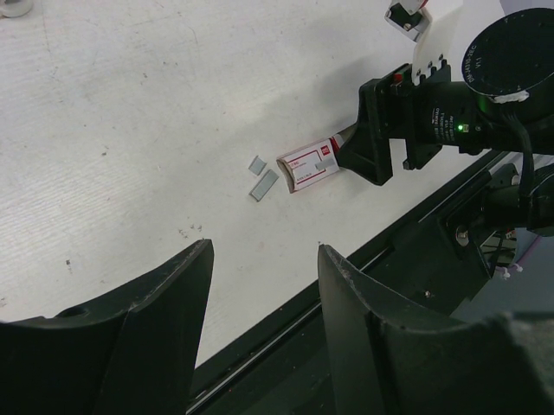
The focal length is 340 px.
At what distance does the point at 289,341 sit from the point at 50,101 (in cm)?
32.2

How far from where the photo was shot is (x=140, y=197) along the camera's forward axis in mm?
310

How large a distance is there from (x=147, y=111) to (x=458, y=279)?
1.493 ft

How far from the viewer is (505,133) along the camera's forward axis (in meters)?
0.256

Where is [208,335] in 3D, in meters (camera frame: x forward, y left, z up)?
(0.327, 0.064, -0.120)

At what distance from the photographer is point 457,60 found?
52.4cm

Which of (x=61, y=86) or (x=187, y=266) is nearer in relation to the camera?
(x=187, y=266)

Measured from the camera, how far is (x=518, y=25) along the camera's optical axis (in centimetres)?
19.9

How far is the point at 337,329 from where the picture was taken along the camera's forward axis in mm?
102

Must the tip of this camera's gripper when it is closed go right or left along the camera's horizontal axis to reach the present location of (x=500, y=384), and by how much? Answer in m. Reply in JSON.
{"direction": "right", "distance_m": 0.027}

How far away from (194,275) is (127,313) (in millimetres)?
47

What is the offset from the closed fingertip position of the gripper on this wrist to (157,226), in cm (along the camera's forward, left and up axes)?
(16.5, 10.3, 0.3)

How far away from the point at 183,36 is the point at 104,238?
212 mm

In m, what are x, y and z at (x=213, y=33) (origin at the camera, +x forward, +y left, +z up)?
(0.353, 0.065, 0.186)

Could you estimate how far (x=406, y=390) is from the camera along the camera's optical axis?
55 millimetres

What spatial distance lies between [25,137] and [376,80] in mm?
297

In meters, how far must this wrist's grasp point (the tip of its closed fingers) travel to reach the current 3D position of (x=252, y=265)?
0.207

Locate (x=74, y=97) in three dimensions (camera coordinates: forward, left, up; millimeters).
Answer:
(293, 174, 99)

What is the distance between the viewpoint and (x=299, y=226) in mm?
379

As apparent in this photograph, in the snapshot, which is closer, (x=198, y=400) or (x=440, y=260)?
(x=198, y=400)

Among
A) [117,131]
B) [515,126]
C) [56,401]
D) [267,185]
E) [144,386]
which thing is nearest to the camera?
[56,401]

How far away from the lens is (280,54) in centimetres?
38.6

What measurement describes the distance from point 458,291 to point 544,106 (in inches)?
13.17

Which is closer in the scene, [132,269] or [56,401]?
[56,401]

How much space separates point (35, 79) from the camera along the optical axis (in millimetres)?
282

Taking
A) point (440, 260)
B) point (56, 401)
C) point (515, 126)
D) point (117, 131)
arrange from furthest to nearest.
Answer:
point (440, 260) > point (117, 131) > point (515, 126) > point (56, 401)

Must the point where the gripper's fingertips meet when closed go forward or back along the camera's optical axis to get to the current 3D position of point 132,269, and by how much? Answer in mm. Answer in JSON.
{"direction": "forward", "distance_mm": 153}
